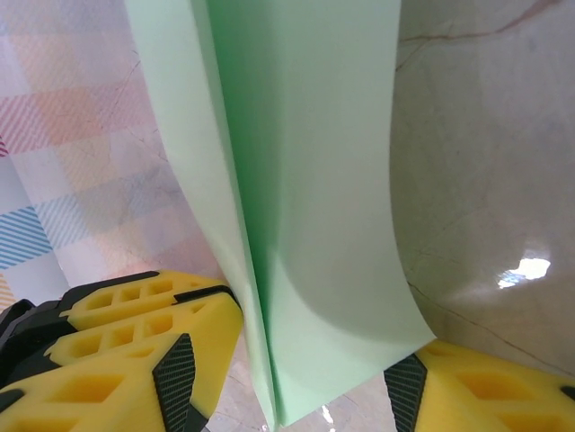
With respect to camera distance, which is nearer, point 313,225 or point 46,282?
point 313,225

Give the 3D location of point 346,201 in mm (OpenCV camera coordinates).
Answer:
(14, -4, 81)

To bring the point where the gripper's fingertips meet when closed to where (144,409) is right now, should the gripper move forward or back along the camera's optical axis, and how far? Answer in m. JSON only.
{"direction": "back", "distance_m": 0.028}

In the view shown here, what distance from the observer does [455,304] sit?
76 millimetres

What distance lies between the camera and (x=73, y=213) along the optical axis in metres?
0.343

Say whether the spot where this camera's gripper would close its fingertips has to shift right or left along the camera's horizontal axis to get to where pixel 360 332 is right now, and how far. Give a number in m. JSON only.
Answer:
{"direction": "right", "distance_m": 0.018}

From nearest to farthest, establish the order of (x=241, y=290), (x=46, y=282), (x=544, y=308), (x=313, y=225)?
1. (x=544, y=308)
2. (x=313, y=225)
3. (x=241, y=290)
4. (x=46, y=282)

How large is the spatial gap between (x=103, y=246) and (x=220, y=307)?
0.692ft

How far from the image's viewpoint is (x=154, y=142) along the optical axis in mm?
151

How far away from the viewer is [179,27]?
0.091 meters

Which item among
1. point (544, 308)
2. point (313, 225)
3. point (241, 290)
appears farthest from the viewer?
point (241, 290)

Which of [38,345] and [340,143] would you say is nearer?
[340,143]

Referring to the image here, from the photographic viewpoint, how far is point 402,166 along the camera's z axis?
0.072 m

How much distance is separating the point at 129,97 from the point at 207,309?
0.097m

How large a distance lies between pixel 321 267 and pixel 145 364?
4.6cm

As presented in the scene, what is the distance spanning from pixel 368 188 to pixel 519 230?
0.029 meters

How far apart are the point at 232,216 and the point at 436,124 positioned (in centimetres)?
6.5

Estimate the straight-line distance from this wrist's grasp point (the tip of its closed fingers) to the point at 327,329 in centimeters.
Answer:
1.3

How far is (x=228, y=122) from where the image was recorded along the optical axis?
9.7 cm

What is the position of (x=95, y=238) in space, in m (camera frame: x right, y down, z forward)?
(-0.165, 0.018, 0.308)

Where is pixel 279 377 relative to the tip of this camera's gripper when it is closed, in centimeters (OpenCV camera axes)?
(-0.3, 2.3, 3.4)

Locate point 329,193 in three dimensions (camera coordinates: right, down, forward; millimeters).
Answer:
(11, -5, 83)

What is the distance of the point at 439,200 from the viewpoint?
0.228ft

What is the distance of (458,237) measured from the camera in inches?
2.74

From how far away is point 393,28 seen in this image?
2.47 inches

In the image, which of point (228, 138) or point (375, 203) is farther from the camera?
point (228, 138)

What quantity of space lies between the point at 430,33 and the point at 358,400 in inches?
4.21
